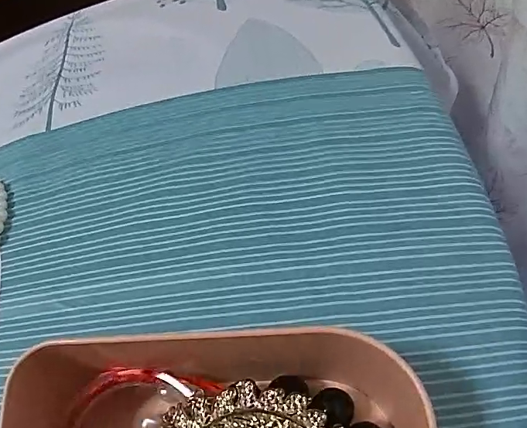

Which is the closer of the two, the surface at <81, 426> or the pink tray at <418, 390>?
the pink tray at <418, 390>
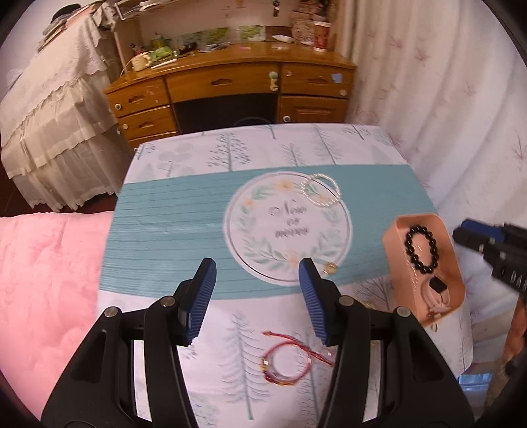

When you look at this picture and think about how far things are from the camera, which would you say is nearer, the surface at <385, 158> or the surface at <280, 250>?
the surface at <280, 250>
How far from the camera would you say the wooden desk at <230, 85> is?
751 millimeters
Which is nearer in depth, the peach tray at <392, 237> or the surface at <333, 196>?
the peach tray at <392, 237>
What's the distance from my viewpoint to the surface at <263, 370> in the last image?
192 millimeters
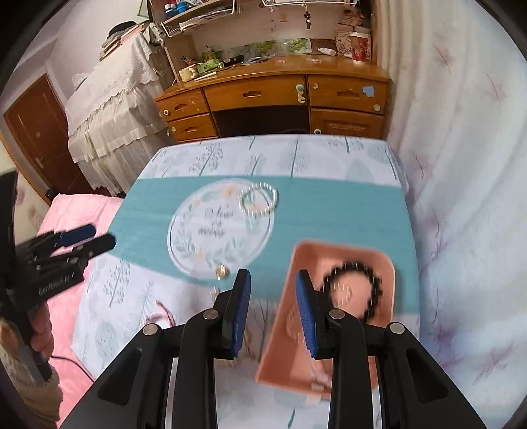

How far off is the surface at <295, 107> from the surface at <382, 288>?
827 millimeters
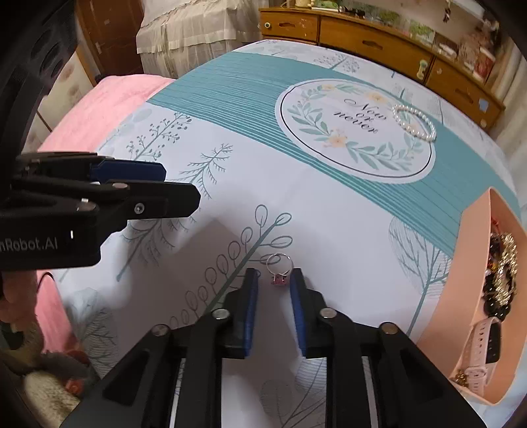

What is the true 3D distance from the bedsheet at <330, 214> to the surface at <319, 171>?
41 millimeters
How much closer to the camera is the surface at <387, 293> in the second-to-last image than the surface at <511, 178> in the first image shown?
191 millimeters
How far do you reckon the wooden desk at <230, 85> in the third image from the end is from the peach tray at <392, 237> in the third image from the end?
816 millimeters
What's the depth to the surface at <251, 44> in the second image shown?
838 millimeters
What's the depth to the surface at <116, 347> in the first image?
133 millimeters
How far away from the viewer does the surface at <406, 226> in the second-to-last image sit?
280 millimeters
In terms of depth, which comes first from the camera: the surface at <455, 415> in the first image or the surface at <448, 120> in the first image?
the surface at <455, 415> in the first image
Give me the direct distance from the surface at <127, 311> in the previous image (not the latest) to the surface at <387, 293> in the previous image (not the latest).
414 millimeters
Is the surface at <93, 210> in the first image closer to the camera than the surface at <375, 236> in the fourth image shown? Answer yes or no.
no
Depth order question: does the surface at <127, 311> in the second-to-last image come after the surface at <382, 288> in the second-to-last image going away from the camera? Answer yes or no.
yes
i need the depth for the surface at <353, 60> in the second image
685 millimeters
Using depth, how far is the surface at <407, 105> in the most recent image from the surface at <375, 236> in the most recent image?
246 millimeters
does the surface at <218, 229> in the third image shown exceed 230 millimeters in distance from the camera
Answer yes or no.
yes
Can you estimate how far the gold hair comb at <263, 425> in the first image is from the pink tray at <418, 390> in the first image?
48 millimeters
